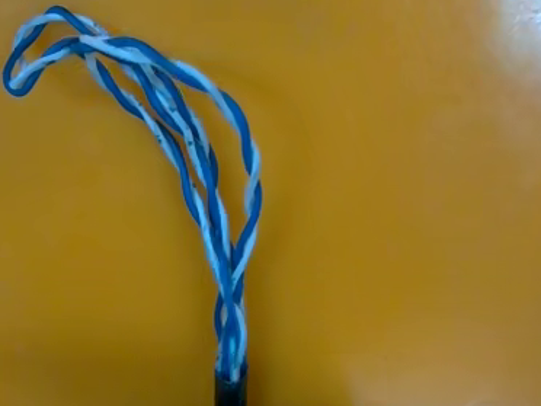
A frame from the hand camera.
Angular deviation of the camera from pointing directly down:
17°
